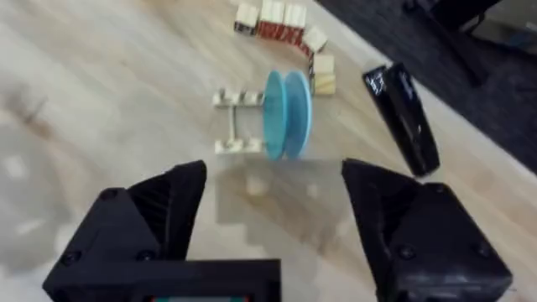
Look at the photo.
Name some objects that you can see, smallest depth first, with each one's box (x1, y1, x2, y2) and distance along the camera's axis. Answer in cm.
1. light blue plastic spool: [263, 71, 312, 159], 38.9 cm
2. small wooden block: [258, 0, 285, 39], 40.5 cm
3. small wooden block: [279, 4, 307, 44], 40.9 cm
4. white plastic bracket: [213, 89, 264, 154], 43.1 cm
5. small wooden block: [234, 3, 259, 35], 43.1 cm
6. black stapler: [362, 63, 440, 177], 43.5 cm
7. small wooden block: [311, 74, 336, 96], 43.7 cm
8. small wooden block: [311, 54, 335, 74], 44.0 cm
9. small wooden block: [299, 27, 327, 55], 44.1 cm

